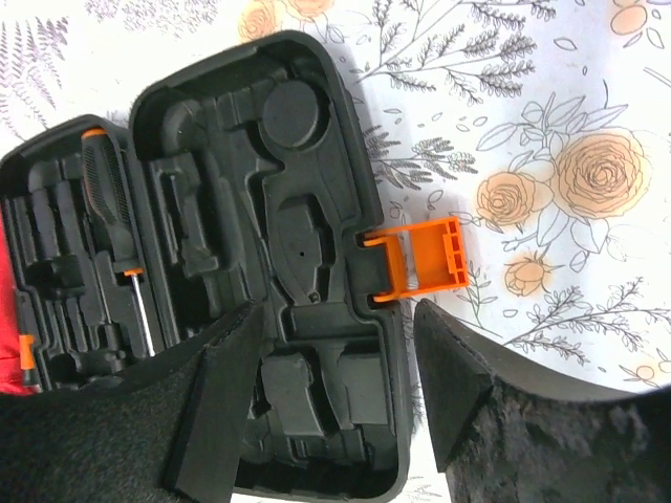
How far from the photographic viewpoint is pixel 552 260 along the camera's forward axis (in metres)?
0.196

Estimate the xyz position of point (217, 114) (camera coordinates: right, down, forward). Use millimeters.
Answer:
(-75, -87, 251)

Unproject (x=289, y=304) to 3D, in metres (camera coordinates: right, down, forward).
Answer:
(-0.029, 0.029, 0.246)

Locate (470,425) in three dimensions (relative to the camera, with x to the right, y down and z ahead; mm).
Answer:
(27, 36, 86)

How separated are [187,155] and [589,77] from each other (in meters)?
0.217

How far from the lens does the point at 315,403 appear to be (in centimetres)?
23.1

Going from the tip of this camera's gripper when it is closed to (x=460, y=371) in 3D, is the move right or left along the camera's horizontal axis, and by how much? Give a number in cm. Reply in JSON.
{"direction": "right", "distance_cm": 2.8}

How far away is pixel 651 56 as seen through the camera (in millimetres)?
171

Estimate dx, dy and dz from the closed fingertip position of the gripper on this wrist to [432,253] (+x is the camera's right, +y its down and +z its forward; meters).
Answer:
(0.049, -0.020, 0.063)

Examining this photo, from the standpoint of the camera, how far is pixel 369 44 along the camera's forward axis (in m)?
0.217

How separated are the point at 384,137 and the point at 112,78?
0.696 feet

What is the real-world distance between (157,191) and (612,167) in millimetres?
244

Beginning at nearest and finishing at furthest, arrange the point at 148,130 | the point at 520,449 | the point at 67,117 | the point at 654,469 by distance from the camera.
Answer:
the point at 654,469, the point at 520,449, the point at 148,130, the point at 67,117

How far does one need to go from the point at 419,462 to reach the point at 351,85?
0.218 m

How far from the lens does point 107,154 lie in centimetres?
26.1

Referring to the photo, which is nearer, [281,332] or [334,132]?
[334,132]

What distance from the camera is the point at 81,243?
0.294 m

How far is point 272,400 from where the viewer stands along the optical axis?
0.784ft

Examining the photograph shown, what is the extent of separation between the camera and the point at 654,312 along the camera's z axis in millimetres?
183

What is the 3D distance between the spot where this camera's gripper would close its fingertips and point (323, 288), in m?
0.080

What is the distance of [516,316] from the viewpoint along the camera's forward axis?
206mm

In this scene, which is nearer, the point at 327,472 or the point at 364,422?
the point at 364,422

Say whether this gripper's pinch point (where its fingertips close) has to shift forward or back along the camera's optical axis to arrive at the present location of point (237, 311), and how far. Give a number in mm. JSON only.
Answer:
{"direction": "back", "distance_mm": 23}

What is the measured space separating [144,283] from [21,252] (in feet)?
0.422

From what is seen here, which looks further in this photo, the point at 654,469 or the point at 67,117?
the point at 67,117

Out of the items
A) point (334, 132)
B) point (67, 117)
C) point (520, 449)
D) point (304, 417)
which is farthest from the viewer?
point (67, 117)

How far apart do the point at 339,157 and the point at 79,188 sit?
211mm
